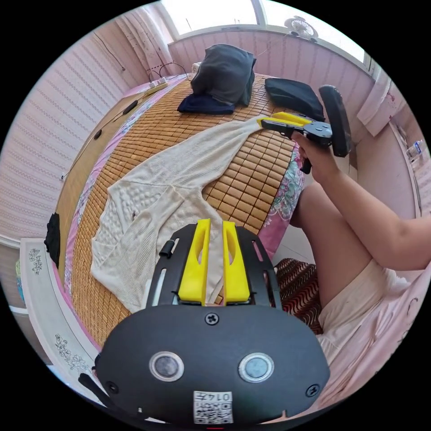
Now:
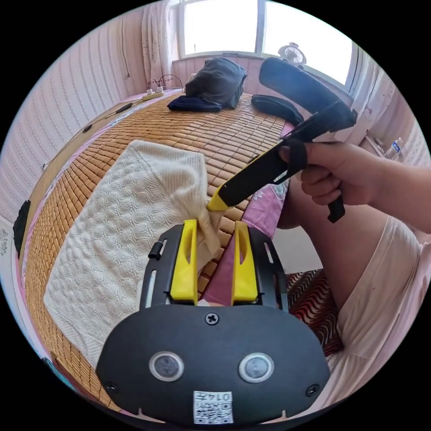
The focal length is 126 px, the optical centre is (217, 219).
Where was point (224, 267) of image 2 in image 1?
hidden
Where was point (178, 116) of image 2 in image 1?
[192, 123]
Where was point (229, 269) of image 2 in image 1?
hidden
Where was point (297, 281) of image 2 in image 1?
[304, 272]
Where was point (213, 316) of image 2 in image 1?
on the gripper
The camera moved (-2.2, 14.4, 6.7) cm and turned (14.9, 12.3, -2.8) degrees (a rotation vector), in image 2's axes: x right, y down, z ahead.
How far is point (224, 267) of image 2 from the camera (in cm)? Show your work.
Match in image 1: hidden, so can't triangulate
Estimated depth ≈ 17.3 cm
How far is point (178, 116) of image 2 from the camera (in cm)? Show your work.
Match in image 1: (192, 123)
Lens distortion: too large to triangulate
Estimated depth ≈ 39.7 cm
